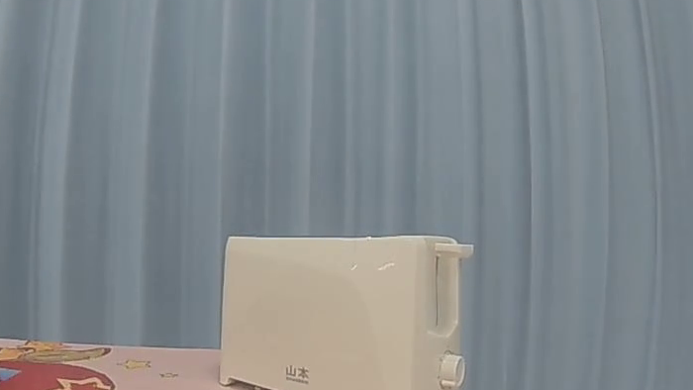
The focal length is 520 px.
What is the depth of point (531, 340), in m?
1.254
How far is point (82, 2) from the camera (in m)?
1.219
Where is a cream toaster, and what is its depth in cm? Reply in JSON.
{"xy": [353, 326], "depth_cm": 43.8}
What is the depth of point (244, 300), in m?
0.520
